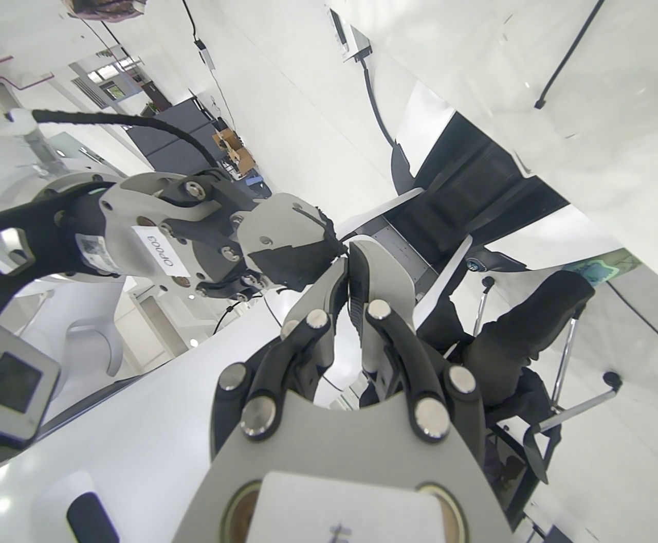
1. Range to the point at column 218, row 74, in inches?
104.6 inches
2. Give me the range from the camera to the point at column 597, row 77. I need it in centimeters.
12.8 centimeters
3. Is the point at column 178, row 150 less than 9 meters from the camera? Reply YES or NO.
YES
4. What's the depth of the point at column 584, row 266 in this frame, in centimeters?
76.8 centimeters
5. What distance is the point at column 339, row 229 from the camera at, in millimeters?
419 millimeters
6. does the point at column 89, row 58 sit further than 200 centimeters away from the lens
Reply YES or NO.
YES
